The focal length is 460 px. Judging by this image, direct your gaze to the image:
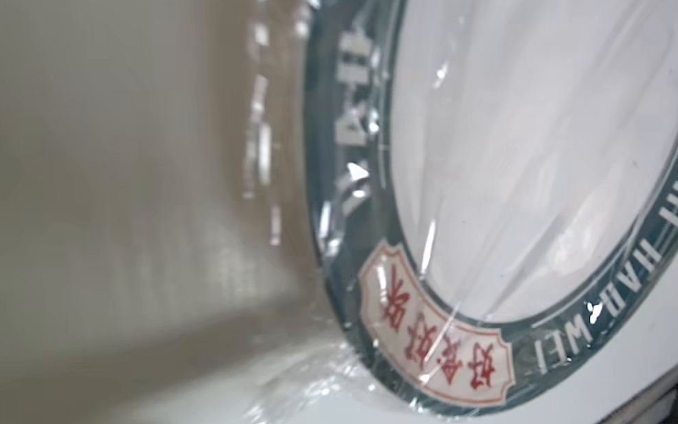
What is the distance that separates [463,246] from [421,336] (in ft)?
0.089

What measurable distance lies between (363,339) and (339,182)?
1.68 inches

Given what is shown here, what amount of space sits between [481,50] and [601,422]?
0.757 feet

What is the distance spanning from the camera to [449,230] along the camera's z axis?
121 mm

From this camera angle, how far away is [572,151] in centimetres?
13.7

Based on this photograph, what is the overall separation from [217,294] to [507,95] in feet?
0.269

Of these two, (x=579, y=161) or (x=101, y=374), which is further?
(x=579, y=161)

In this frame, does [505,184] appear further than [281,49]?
Yes

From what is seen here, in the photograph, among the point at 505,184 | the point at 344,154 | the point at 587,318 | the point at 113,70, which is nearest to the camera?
the point at 113,70

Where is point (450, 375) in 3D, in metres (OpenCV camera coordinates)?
(0.036, 0.050, 0.143)

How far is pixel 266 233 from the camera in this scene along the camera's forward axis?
3.77 inches

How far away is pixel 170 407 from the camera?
0.099m

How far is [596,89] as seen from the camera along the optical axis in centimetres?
13.4

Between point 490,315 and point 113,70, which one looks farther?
point 490,315

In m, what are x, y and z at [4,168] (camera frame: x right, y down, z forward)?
(-0.048, -0.005, 0.071)

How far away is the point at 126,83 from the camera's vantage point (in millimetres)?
75

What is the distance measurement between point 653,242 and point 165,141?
0.641ft

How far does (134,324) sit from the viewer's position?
8.9cm

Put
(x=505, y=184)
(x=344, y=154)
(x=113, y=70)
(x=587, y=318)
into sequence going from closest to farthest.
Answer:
(x=113, y=70) → (x=344, y=154) → (x=505, y=184) → (x=587, y=318)

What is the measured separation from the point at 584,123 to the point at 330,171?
0.282 ft

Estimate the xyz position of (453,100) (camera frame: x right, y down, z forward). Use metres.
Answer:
(0.027, -0.023, 0.107)

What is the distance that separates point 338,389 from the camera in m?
0.121

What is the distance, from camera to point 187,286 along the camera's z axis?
9.2cm
